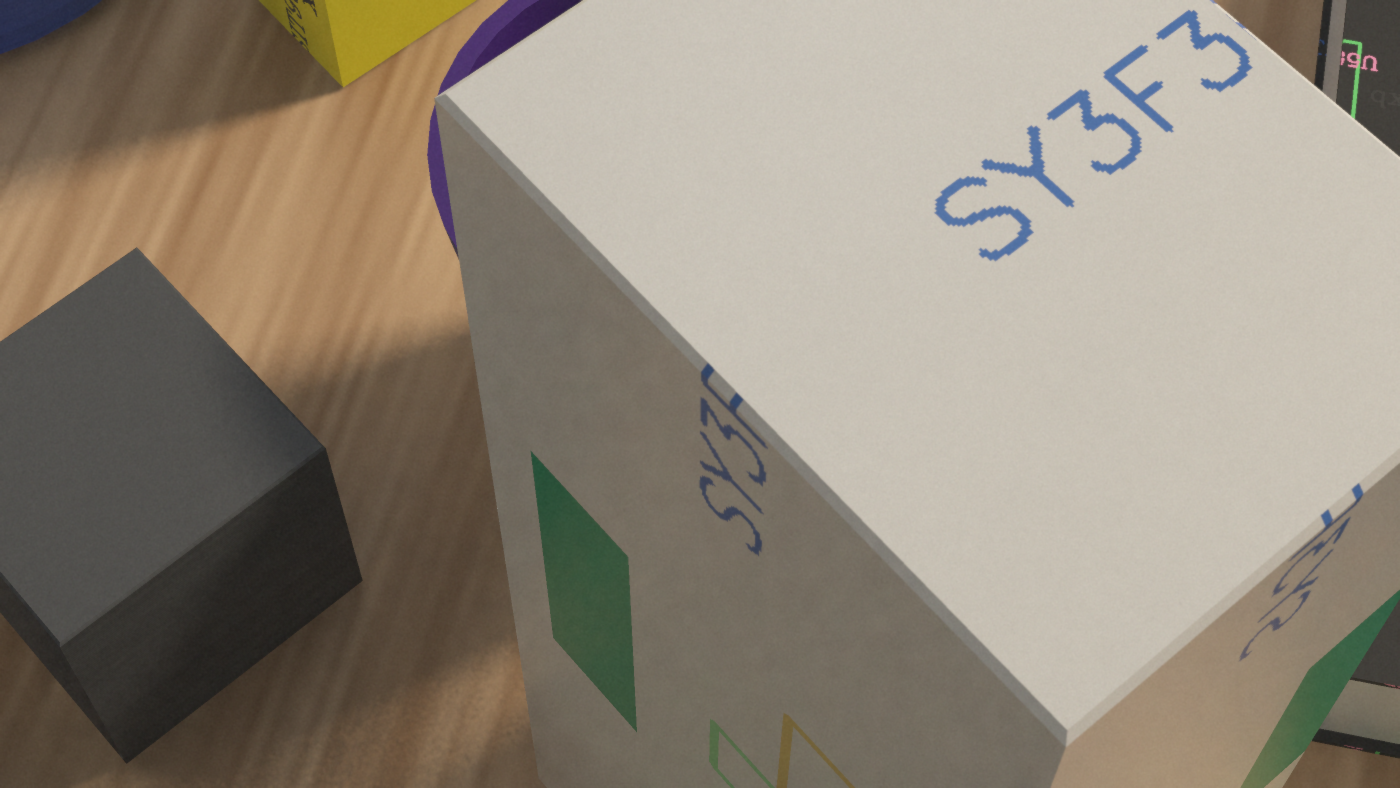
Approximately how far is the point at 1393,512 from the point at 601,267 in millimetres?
75

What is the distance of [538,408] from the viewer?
10.05 inches

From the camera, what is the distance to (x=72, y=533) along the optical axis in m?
0.347

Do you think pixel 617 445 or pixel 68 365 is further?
pixel 68 365

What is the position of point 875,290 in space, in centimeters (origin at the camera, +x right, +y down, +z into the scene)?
(1.5, -0.9, 21.1)

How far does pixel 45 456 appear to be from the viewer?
1.160ft

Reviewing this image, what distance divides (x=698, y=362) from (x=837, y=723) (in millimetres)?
47

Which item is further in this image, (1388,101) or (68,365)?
(1388,101)

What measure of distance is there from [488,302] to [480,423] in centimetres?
16.5

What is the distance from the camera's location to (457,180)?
0.231m

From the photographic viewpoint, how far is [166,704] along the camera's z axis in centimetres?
37.5

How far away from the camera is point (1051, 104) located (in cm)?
22.1

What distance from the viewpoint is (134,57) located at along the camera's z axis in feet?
1.467

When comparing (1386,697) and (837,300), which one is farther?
(1386,697)

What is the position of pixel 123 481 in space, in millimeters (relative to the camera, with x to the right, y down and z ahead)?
(-84, 13, 352)

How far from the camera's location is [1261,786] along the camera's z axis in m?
0.301
